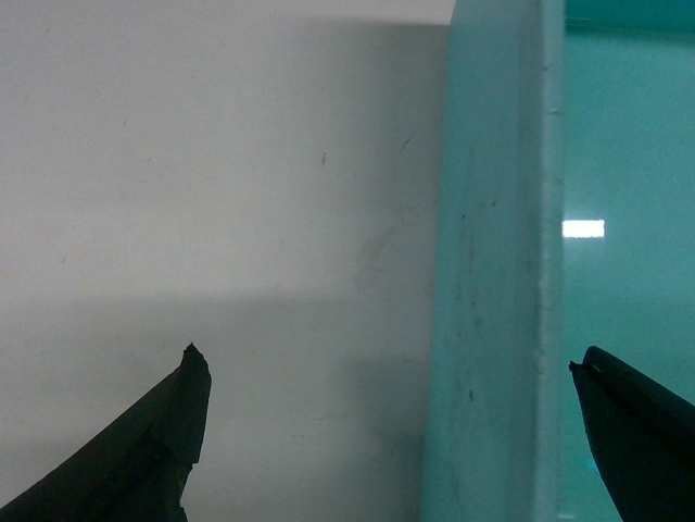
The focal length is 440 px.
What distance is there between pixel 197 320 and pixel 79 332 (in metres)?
0.04

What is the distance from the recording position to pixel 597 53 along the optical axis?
0.17 m

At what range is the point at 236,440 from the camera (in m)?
0.15

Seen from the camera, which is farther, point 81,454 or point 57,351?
point 57,351

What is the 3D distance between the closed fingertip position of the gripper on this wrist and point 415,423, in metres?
0.06

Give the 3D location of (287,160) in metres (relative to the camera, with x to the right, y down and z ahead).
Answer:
(-0.026, -0.041, 0.163)

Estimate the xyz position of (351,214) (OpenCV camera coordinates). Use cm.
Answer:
(-0.3, -2.1, 16.4)

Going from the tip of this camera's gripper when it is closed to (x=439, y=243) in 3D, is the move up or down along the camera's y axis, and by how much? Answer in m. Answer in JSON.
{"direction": "up", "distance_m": 0.032}

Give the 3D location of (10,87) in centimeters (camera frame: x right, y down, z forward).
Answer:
(-12.4, -6.6, 15.6)

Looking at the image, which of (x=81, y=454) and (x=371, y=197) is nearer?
(x=81, y=454)

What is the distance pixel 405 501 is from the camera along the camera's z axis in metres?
0.15

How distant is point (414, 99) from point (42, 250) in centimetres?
14.6

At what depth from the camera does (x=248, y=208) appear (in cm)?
16.0

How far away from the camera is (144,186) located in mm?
158

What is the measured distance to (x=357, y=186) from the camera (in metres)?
0.17

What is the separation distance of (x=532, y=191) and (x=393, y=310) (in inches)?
3.77

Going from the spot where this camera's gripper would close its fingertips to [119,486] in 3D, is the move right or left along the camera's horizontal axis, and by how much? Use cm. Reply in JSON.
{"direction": "left", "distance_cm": 4.4}

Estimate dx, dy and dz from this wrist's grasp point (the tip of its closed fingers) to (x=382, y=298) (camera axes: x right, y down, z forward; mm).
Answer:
(0, -13, 63)

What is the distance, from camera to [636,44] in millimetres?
169

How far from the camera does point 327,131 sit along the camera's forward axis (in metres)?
0.17

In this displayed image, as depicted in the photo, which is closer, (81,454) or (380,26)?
(81,454)

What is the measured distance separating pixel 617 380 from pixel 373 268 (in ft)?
0.30

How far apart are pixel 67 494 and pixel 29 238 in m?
0.12

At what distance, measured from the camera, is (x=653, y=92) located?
0.553 feet

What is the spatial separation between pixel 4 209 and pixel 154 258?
2.02 inches
